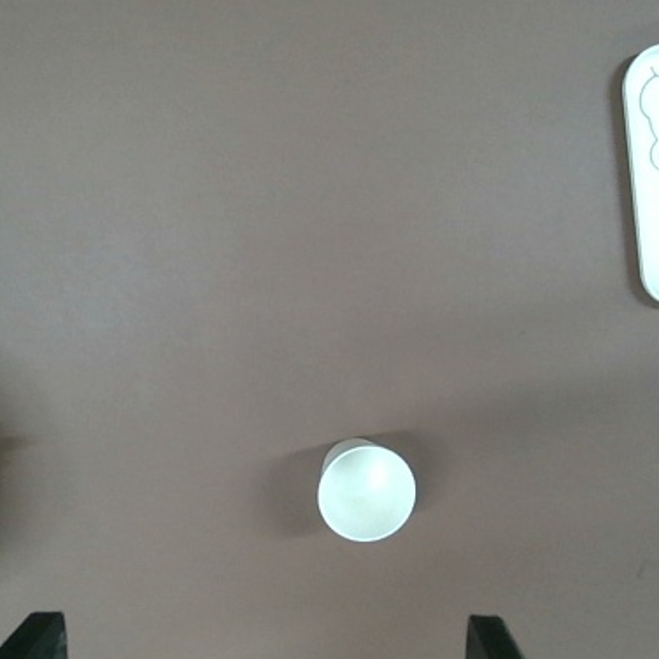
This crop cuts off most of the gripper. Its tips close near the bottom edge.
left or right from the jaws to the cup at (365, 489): Right
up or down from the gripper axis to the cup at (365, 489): Down
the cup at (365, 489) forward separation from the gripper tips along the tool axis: 38 cm
